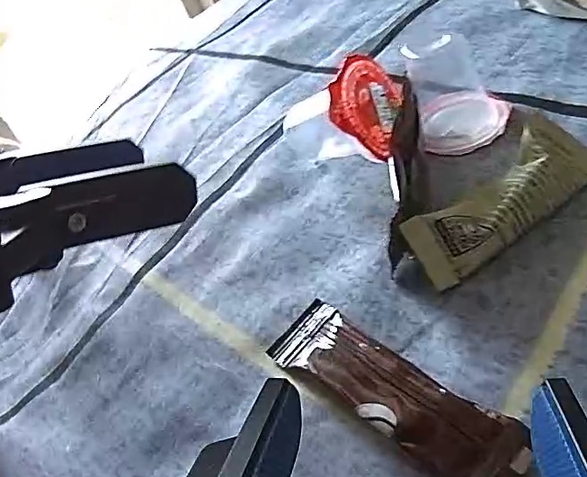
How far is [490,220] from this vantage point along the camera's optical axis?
173 mm

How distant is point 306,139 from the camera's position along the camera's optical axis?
0.267 metres

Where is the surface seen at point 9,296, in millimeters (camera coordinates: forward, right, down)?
(113, -65, 12)

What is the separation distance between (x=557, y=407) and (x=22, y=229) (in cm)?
12.8

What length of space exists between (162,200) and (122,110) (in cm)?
25.7

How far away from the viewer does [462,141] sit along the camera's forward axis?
0.222 metres

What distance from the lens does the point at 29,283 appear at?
284mm

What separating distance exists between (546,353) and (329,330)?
7.0cm

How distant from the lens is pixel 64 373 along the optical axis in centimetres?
22.3

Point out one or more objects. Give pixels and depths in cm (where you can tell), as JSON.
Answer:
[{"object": "dark brown wrapper", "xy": [407, 412], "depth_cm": 14.1}, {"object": "clear plastic cup", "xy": [448, 70]}, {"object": "red torn packet", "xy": [364, 102], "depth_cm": 21.4}, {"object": "olive-green wrapper", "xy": [502, 201], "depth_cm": 17.5}]

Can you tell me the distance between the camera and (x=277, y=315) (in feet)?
0.650

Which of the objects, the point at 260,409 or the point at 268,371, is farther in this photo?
the point at 268,371

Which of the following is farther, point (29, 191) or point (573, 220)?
point (573, 220)

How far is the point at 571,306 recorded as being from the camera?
0.150 meters

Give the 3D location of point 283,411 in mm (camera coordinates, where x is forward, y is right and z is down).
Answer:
(111, -3, 36)

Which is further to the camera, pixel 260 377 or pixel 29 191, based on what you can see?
pixel 260 377

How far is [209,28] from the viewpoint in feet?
1.476

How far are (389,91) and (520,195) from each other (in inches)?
3.00
